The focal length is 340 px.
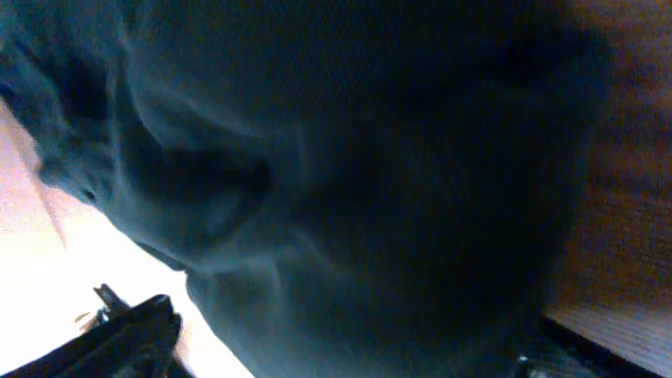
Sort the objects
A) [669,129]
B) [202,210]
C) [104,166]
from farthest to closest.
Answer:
[104,166], [202,210], [669,129]

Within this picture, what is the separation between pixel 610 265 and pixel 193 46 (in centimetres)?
11.1

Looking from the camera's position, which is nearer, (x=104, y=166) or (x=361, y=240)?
(x=361, y=240)

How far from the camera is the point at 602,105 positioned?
0.07 m

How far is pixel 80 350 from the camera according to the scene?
2.44 inches

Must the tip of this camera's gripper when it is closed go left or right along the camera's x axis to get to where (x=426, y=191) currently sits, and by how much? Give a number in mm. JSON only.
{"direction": "right", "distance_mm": 20}

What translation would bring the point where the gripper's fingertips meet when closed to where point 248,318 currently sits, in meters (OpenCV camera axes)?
(-0.026, 0.006, 0.012)

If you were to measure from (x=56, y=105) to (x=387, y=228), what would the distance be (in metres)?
0.23

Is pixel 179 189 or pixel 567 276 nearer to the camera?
pixel 567 276

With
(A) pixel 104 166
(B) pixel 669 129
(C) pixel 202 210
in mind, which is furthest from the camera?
(A) pixel 104 166

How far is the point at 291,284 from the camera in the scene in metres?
0.09

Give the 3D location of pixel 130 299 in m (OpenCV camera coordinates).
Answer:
(-0.291, 0.161, 0.487)

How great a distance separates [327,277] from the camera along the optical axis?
83 mm

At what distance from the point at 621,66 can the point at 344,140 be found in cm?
5.3

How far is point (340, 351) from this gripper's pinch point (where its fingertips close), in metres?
0.01

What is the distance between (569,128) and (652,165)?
1.5 cm

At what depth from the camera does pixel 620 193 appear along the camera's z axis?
0.222 ft

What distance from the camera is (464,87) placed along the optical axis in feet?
0.23

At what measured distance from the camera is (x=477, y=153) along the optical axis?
0.07 meters

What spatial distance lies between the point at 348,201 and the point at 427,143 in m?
0.02

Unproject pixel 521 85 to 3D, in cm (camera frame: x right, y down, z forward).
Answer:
(3.8, -2.1, 6.8)

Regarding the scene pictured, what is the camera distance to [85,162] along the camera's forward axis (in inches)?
7.57

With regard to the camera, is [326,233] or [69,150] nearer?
[326,233]

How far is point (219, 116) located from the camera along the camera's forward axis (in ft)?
0.30

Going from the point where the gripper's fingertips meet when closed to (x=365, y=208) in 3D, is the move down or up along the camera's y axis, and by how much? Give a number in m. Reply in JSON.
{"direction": "up", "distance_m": 0.030}

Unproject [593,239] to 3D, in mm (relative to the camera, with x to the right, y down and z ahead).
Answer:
(57, 11, 74)

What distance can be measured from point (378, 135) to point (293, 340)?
59 mm
